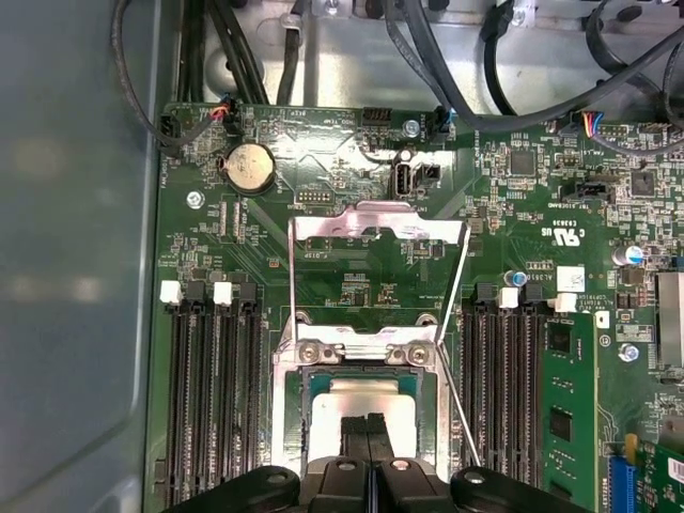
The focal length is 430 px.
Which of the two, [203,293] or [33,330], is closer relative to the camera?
[33,330]

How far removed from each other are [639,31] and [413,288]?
0.597 ft

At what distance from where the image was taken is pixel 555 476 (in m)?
0.17

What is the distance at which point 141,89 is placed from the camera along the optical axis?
170 millimetres

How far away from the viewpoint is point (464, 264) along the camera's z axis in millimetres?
188

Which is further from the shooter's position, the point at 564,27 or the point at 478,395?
the point at 564,27

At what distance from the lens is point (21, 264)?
10.5cm

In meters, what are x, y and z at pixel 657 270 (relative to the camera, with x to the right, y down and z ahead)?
(0.146, 0.005, 0.193)

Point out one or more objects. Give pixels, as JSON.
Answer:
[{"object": "cpu cover", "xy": [381, 227]}]

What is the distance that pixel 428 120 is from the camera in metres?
0.19

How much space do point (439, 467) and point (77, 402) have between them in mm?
141

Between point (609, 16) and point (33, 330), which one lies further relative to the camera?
point (609, 16)

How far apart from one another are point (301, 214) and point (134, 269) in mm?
72

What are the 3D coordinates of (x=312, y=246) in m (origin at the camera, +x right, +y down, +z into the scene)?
(-0.012, -0.006, 0.186)

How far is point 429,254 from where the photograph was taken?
188 millimetres

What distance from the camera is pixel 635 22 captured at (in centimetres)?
21.7

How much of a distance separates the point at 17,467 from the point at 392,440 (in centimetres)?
12.2

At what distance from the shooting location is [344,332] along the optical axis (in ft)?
0.57
